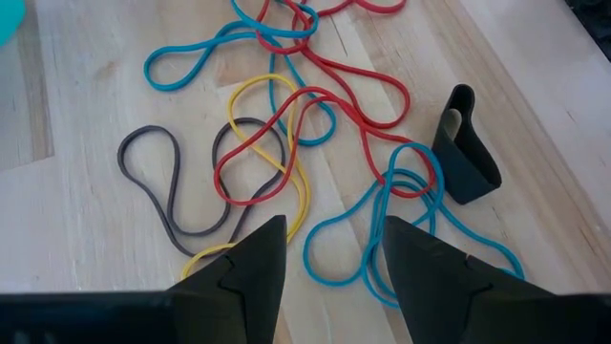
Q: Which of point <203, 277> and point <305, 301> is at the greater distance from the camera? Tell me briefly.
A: My answer is point <305, 301>.
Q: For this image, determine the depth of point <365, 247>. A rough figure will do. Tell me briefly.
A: Approximately 15 centimetres.
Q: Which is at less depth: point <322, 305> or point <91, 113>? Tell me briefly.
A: Point <322, 305> is nearer the lens.
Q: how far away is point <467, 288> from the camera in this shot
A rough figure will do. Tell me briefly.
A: It's about 6 centimetres away.
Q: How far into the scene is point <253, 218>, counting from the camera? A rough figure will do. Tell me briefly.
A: Its depth is about 15 centimetres.
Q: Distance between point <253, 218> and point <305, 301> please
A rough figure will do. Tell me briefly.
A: ~5 centimetres
